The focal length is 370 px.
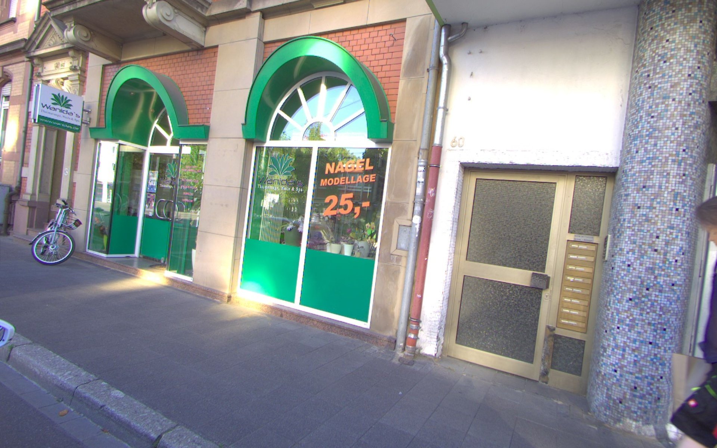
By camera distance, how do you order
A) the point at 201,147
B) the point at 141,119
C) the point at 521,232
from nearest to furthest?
the point at 521,232 → the point at 201,147 → the point at 141,119

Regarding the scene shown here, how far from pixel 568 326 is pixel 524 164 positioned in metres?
1.69

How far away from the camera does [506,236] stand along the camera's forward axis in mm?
4175

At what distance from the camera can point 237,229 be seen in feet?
18.3

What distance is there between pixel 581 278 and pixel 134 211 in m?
8.16

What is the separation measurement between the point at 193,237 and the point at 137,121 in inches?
106

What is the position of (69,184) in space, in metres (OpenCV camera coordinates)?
(-6.43, -1.06, 8.14)

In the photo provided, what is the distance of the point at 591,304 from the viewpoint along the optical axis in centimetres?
377

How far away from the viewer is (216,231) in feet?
18.8

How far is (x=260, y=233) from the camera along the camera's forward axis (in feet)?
19.4

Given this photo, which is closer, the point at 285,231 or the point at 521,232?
the point at 521,232

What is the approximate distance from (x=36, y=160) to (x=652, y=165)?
11892mm

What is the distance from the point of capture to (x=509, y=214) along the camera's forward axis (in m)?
4.16

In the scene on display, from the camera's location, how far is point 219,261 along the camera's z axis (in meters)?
5.67

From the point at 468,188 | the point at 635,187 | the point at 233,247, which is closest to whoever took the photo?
the point at 635,187

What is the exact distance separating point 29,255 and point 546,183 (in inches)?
370

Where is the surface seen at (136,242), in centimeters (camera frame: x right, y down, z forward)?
(-468, 16, 771)

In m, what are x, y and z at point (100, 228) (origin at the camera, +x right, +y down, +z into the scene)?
(-5.43, -0.11, 7.71)

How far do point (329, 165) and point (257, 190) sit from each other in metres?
1.42

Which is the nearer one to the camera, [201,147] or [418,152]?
[418,152]

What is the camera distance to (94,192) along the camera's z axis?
762 cm

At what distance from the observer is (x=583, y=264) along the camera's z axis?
12.5 feet

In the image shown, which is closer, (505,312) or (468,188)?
(505,312)
